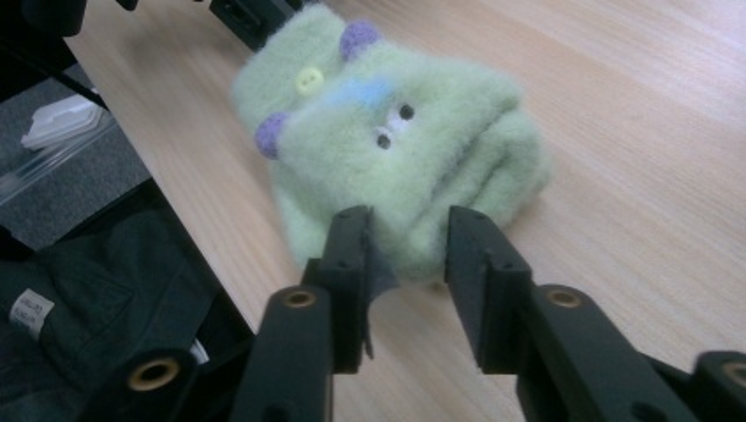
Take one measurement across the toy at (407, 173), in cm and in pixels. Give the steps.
True size ≈ 7.1 cm
Endpoints: (350, 24), (442, 264)
Size in pixels = √((442 − 350)² + (264 − 24)²) = 257 px
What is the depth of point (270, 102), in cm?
11.0
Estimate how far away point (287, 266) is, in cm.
15.4
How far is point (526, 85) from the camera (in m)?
0.176
